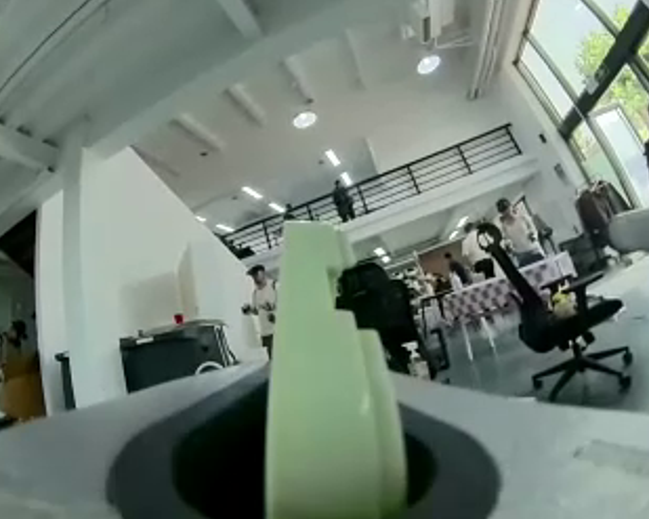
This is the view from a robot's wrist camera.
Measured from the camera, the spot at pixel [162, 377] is 1.68 m away.
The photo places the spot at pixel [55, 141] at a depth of 1.79 m.
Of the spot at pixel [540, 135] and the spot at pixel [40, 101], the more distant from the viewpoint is the spot at pixel [540, 135].
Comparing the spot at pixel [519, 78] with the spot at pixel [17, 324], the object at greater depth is the spot at pixel [519, 78].
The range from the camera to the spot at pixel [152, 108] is 1.58 m.
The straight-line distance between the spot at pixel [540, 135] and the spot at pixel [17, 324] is 8.61 m.
